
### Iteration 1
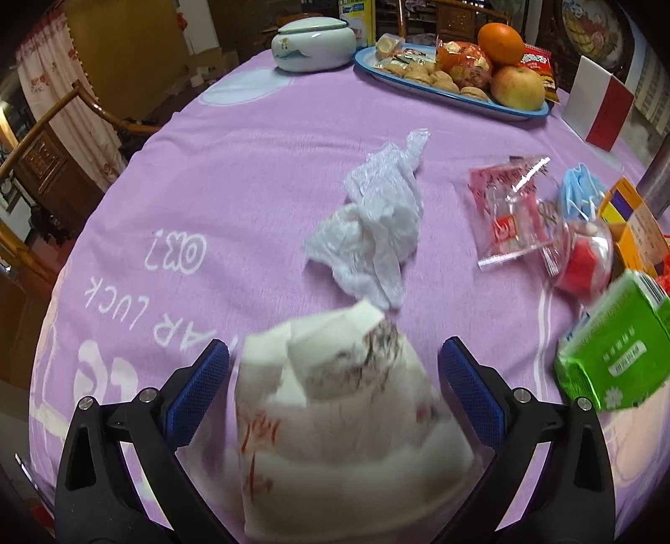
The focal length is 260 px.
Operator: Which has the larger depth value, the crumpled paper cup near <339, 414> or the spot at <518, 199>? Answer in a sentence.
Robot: It would be the spot at <518, 199>.
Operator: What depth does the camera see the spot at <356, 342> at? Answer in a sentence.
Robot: It's 9.2 cm away.

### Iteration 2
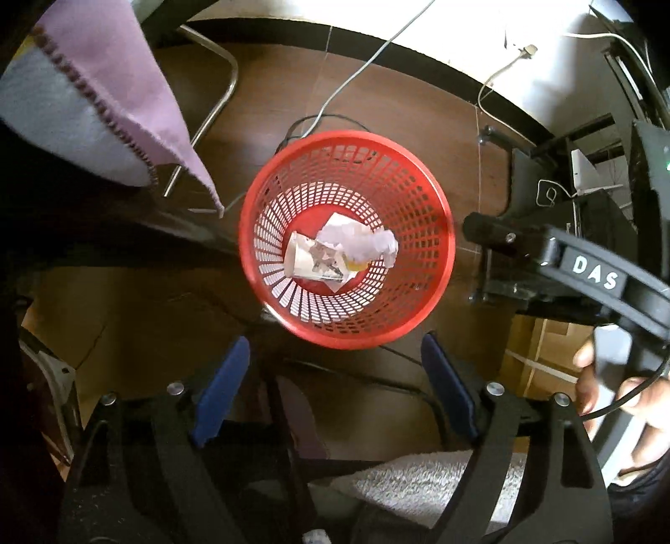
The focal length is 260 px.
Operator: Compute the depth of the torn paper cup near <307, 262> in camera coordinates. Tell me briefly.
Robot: About 32.7 cm.
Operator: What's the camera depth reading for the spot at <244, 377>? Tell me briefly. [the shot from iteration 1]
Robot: 9.5 cm or so.

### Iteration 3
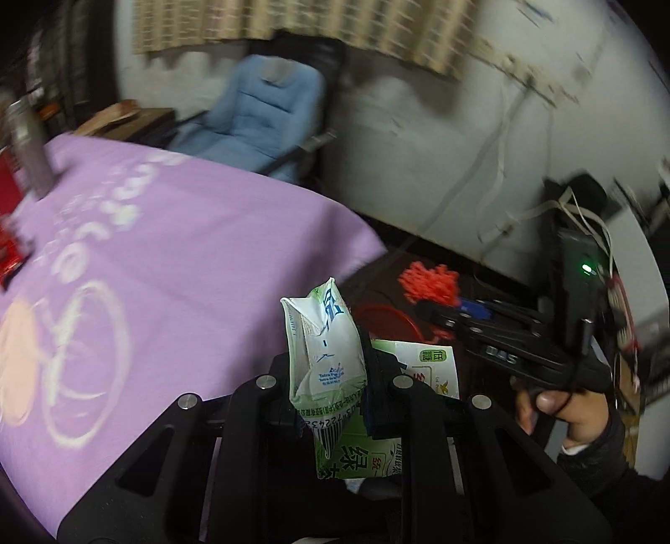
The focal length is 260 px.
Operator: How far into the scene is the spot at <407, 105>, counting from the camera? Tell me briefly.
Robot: About 74.7 cm from the camera.
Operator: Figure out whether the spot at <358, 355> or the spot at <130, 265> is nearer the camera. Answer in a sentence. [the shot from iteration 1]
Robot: The spot at <358, 355> is nearer the lens.

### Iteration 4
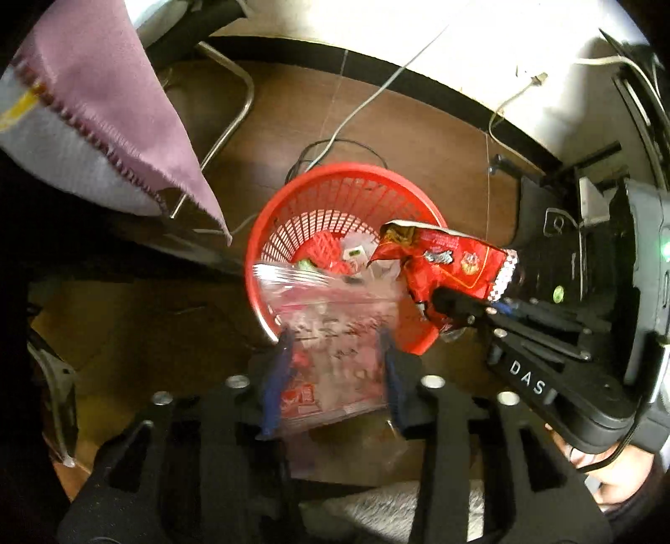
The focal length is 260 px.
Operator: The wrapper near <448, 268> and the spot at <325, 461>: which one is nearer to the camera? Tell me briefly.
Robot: Should be the wrapper near <448, 268>.

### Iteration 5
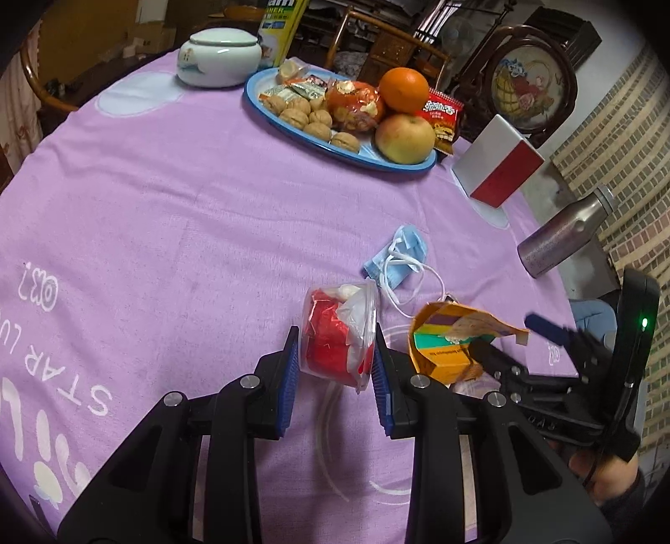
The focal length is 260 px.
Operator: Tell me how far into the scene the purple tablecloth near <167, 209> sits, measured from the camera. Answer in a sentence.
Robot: It's 17.3 cm away.
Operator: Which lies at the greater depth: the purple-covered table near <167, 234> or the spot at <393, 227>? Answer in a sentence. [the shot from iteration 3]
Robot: That would be the spot at <393, 227>.
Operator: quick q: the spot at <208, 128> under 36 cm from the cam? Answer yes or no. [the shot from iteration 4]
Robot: no
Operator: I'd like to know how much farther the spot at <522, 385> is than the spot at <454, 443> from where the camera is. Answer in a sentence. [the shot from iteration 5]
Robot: The spot at <522, 385> is 7.0 cm farther back.
